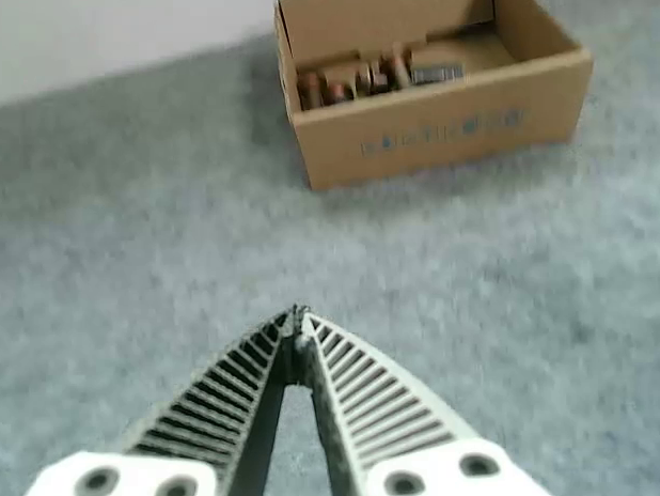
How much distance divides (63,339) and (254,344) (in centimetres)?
17.6

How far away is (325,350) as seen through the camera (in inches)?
4.35

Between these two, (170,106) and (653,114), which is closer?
(653,114)

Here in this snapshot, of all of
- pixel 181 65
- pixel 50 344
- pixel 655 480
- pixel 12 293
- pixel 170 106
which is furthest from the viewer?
pixel 181 65

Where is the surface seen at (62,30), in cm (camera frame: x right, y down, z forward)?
(-21.6, -17.5, 38.6)

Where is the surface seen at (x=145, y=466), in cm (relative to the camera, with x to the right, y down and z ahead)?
(-2.8, 3.3, 7.4)

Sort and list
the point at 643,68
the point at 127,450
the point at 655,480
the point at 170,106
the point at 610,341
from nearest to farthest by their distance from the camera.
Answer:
the point at 127,450
the point at 655,480
the point at 610,341
the point at 643,68
the point at 170,106

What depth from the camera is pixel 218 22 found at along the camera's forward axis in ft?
1.337

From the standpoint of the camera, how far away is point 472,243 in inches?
9.36

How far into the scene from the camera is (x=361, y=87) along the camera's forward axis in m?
0.316

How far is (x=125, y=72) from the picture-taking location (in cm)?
41.7

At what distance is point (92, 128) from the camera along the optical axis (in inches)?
14.42

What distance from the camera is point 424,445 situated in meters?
0.083

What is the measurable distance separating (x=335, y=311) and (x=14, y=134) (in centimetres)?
32.1

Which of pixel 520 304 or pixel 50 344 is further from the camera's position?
pixel 50 344

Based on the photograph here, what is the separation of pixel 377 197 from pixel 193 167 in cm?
12.7

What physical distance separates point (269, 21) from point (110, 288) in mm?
276

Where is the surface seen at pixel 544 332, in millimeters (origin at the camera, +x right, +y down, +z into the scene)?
(89, 35, 202)

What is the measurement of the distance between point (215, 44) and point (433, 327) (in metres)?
0.331

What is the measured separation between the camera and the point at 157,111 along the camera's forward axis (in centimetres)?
36.6

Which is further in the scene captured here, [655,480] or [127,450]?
[655,480]

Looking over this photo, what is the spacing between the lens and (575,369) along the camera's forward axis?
19.0cm

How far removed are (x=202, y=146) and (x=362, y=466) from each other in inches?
11.24
